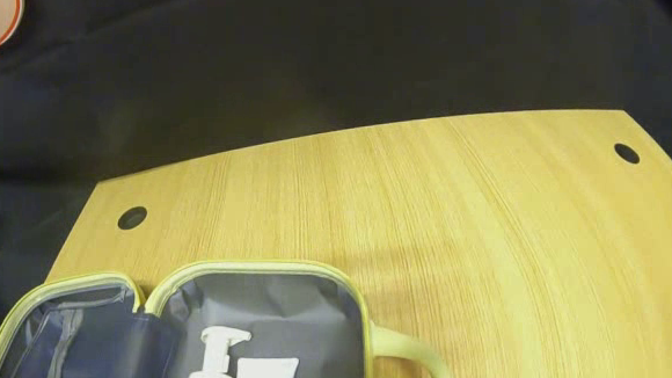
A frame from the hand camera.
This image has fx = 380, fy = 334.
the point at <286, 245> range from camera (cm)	48
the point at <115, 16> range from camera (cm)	36
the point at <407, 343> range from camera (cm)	31
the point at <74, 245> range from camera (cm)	52
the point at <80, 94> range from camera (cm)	43
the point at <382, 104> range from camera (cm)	57
